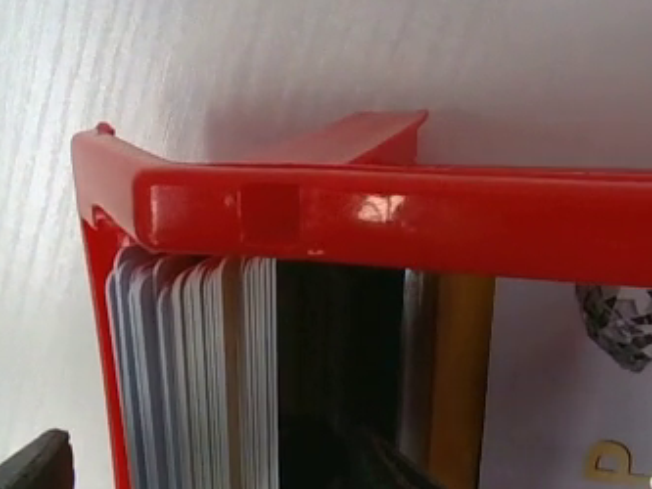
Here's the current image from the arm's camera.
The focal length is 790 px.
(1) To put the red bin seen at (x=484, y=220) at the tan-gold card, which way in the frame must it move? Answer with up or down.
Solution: Down.
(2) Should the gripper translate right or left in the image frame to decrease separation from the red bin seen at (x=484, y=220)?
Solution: Right.
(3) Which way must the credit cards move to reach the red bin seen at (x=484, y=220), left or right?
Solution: Right.
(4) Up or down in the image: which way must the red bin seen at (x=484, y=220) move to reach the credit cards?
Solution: Down.
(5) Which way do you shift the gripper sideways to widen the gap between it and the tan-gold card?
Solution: Left.
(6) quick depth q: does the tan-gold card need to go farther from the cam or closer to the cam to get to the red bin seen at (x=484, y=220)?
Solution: Closer.
